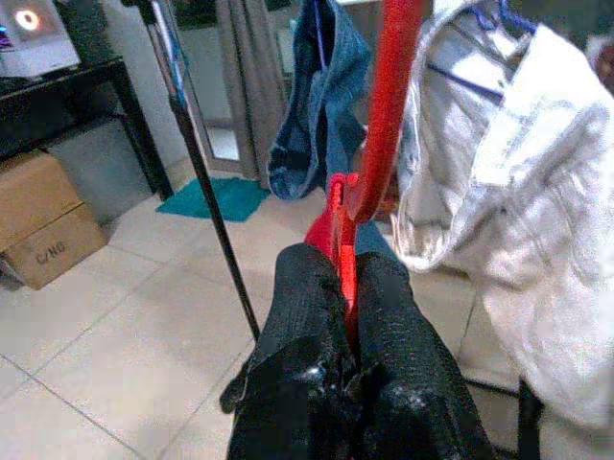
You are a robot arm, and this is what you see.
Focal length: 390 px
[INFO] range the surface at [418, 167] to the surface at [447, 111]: 100 mm
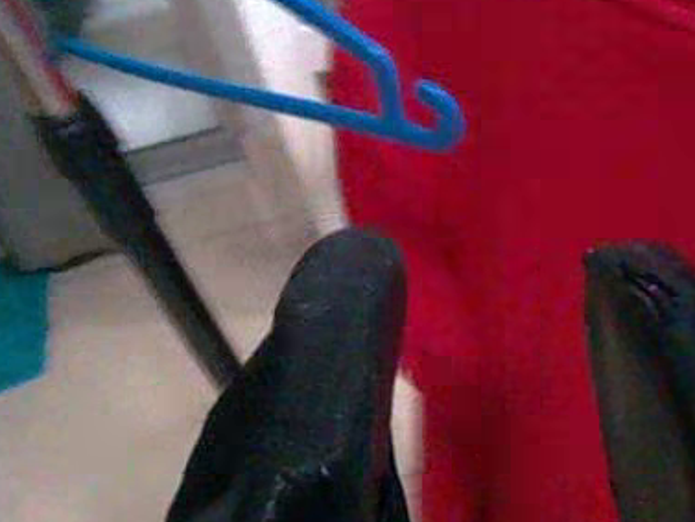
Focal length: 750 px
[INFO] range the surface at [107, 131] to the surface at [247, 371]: 310 mm
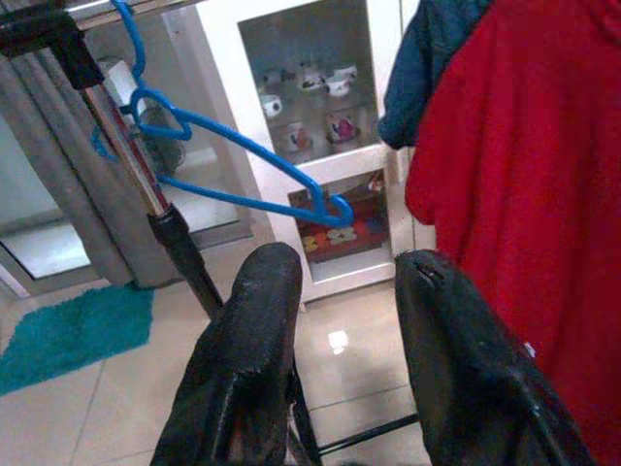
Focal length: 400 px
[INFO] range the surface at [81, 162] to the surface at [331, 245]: 721 mm
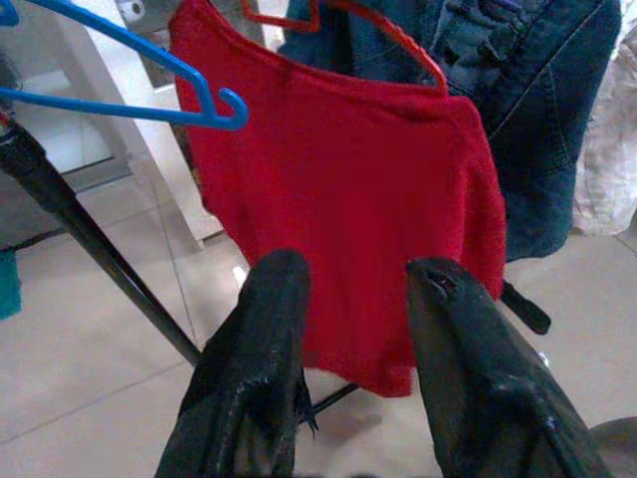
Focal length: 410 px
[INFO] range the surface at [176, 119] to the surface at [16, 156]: 146 mm
